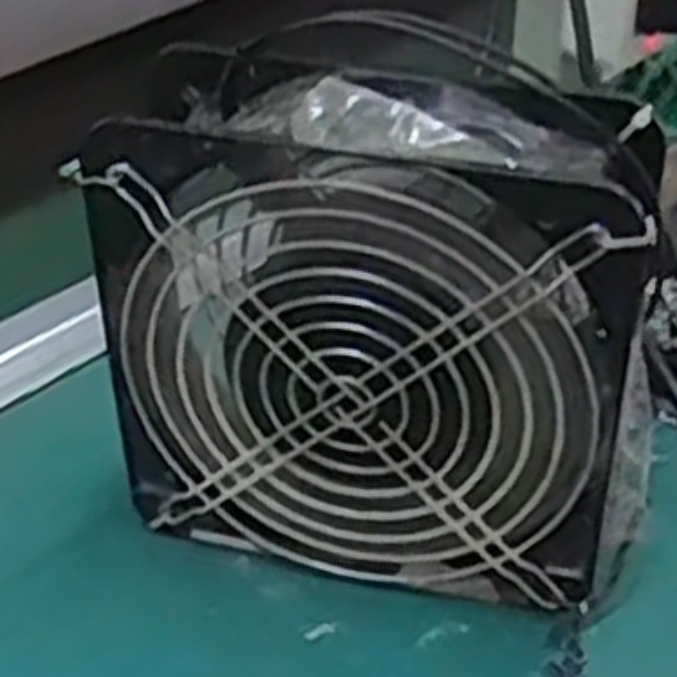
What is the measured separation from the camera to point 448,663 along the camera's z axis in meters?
0.389

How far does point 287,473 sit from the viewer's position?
15.58 inches

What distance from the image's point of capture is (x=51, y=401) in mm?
488

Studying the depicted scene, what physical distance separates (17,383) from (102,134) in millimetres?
171

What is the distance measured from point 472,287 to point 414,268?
16 mm

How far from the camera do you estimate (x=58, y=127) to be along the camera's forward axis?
777 millimetres

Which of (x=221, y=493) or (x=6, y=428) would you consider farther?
(x=6, y=428)

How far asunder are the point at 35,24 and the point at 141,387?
366mm

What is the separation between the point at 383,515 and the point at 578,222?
114 millimetres

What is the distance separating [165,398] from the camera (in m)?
0.394

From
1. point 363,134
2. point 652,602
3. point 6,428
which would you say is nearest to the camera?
point 363,134

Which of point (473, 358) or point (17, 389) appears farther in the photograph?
point (17, 389)

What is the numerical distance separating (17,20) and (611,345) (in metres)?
0.454

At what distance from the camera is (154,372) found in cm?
39.0

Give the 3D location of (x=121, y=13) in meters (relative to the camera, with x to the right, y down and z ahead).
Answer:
(-0.112, -0.167, 0.698)

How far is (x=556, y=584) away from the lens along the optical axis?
393mm

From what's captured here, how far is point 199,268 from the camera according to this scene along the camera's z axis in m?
0.364

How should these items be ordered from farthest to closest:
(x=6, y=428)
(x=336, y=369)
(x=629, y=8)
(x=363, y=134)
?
(x=629, y=8) > (x=6, y=428) > (x=336, y=369) > (x=363, y=134)

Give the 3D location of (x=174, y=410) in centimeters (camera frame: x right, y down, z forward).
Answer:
(-4.9, 2.2, 39.5)

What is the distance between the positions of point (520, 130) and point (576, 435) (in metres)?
0.084

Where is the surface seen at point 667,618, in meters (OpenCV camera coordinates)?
(0.101, 0.086, 0.400)

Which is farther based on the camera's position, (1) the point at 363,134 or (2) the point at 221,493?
(2) the point at 221,493

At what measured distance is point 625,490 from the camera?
384 mm
